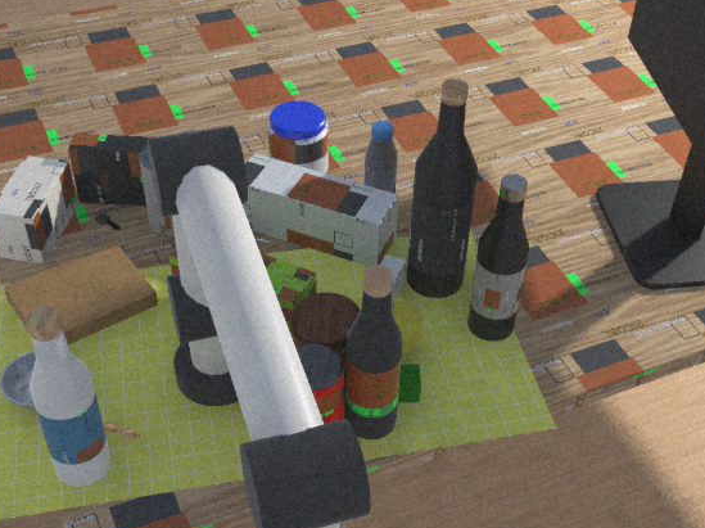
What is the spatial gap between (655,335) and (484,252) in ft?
0.900

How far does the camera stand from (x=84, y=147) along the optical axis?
1.385 metres

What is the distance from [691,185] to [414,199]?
404 millimetres

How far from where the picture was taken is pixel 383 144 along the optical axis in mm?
1360

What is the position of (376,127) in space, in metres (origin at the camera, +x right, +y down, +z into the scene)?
(0.033, -0.182, 1.356)

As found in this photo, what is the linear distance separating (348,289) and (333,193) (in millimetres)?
131

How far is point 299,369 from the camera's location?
82.6cm

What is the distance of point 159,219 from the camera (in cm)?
137.0

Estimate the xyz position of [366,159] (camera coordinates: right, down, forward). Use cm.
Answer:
(1.9, -14.2, 138.4)

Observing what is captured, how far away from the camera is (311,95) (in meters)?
1.658

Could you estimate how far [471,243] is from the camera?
1400 millimetres

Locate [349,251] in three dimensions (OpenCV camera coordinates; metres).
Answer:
(-0.003, -0.017, 1.356)

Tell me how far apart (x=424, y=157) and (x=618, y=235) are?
1.190 feet

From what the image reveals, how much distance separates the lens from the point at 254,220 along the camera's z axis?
1394 mm

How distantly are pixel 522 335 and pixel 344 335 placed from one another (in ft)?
0.893

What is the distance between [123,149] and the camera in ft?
4.536

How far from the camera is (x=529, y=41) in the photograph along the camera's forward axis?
1.801m
